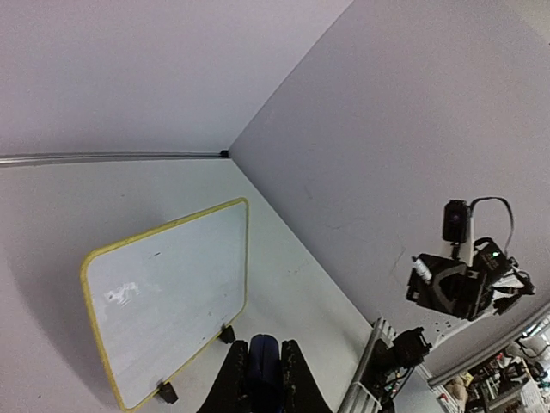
Next: pixel (46, 151) or pixel (132, 360), which is closer to the camera?
Answer: Pixel (132, 360).
please estimate depth for pixel (70, 220)
Answer: 41.4 cm.
Which is more close to camera, pixel (359, 200) or pixel (123, 82)?
Answer: Pixel (123, 82).
Checking: how far is pixel (235, 30) from my camera right now?
Answer: 59.1 cm.
What's the depth of pixel (222, 34) in this frame?
Answer: 57.5 cm.
